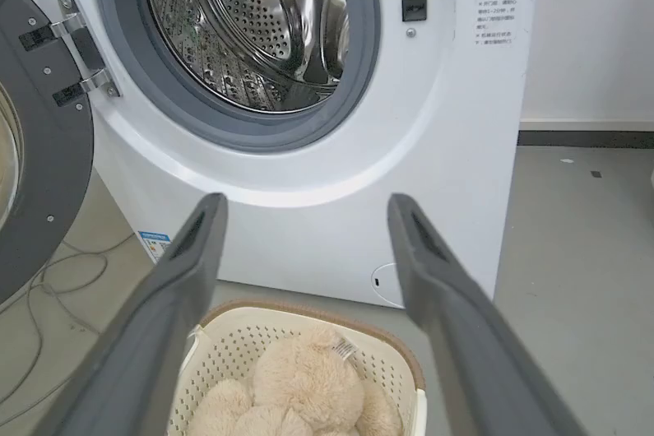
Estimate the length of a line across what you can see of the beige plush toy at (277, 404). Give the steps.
Real size ≈ 24.6 cm
Edge pixels: (199, 404), (392, 404)
Size in pixels = 392 - 199 = 193 px
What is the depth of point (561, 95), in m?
0.840
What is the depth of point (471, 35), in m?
0.354
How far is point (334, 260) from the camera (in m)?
0.618
